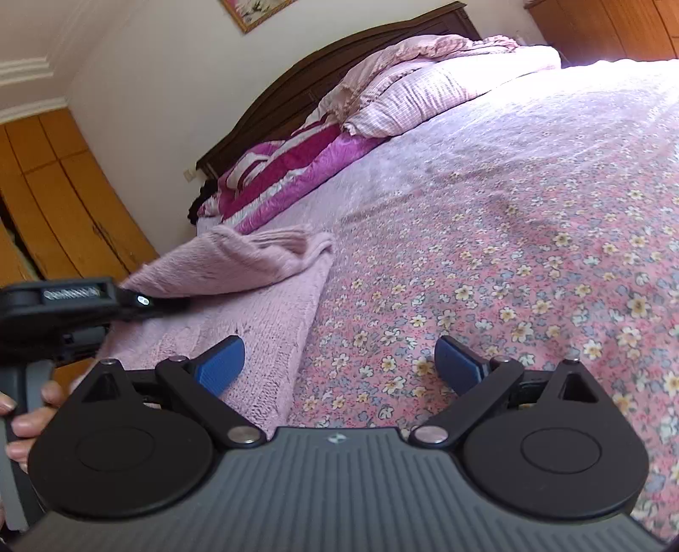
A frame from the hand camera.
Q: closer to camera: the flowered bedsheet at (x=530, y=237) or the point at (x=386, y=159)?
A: The flowered bedsheet at (x=530, y=237)
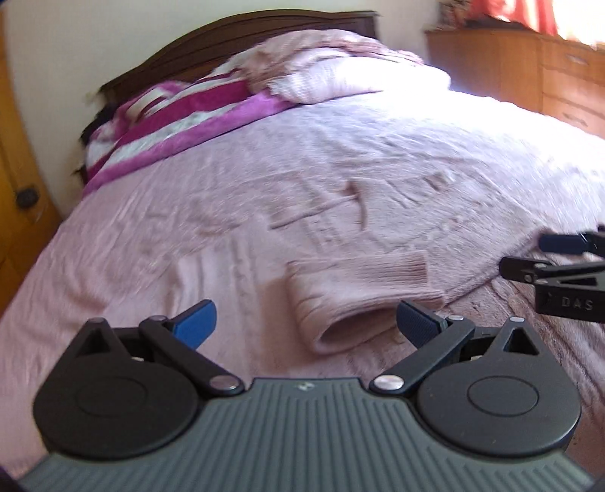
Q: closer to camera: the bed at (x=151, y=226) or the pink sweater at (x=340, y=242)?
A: The pink sweater
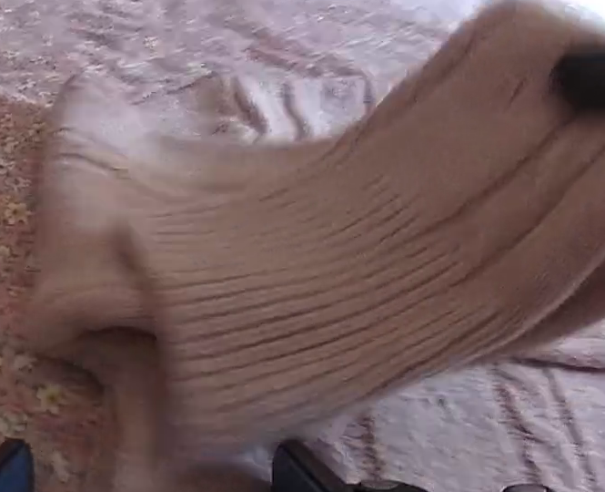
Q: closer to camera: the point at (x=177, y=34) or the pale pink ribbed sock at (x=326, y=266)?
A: The pale pink ribbed sock at (x=326, y=266)
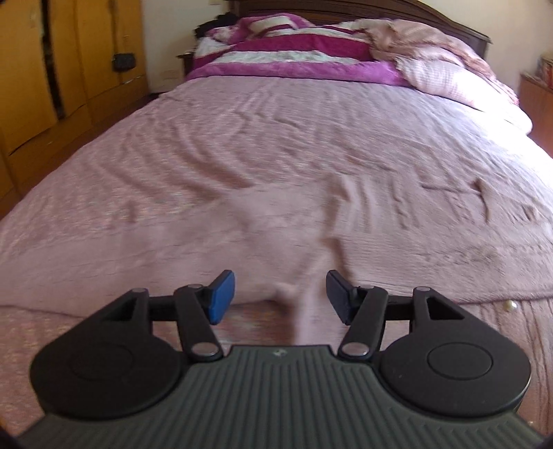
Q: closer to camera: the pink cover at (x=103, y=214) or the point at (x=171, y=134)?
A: The pink cover at (x=103, y=214)
